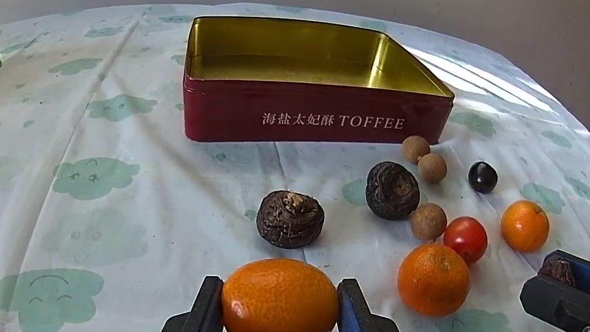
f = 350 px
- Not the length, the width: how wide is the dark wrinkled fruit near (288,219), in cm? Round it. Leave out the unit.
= 4
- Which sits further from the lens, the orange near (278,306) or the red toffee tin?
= red toffee tin
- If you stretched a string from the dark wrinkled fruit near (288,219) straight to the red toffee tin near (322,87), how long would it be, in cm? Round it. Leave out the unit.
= 11
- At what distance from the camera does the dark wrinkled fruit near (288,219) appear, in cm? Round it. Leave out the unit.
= 19
